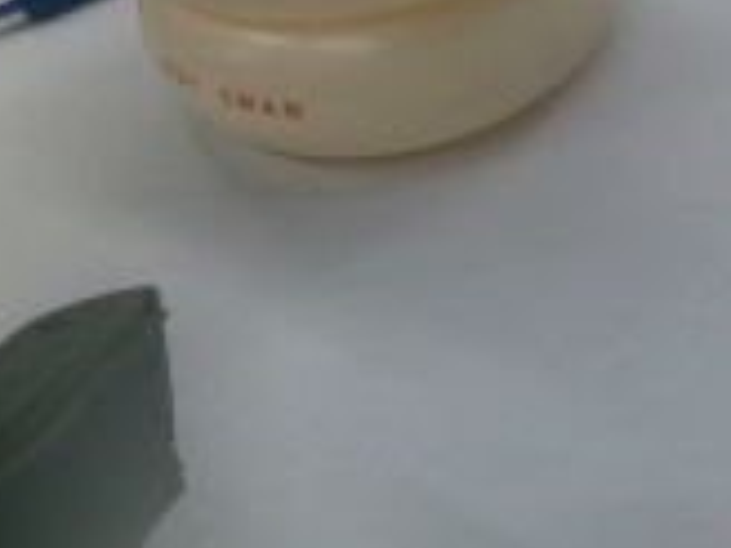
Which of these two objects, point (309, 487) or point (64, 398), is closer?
point (64, 398)

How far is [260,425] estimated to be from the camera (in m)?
0.159

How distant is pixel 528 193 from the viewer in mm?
180

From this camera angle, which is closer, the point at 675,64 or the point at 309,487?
the point at 309,487

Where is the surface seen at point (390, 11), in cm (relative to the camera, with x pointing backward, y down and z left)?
(-16.8, -4.6, -0.5)

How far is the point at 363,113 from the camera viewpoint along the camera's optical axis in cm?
17.8

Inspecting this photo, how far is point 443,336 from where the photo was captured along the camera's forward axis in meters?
0.162

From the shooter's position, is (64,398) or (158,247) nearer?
(64,398)

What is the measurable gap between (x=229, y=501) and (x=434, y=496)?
3.2cm

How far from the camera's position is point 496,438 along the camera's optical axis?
0.480ft

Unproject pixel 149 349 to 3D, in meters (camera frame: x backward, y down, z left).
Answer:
(-0.090, 0.007, 0.019)

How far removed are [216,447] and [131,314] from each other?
0.074 metres

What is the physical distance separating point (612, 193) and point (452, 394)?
5.1cm

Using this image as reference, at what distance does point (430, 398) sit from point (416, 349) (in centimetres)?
1.0

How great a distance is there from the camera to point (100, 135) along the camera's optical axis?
0.735 feet

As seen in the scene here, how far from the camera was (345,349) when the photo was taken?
0.165m

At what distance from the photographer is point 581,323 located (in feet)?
0.515

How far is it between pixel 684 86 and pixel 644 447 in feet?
0.282

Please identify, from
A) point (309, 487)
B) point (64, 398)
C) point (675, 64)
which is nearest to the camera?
point (64, 398)

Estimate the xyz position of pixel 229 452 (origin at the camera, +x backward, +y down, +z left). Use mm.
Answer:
(-157, 28, 20)

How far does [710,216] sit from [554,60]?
43 millimetres

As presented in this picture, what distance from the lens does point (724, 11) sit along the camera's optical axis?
0.205m

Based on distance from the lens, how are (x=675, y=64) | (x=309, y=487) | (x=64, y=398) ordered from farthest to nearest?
(x=675, y=64) → (x=309, y=487) → (x=64, y=398)
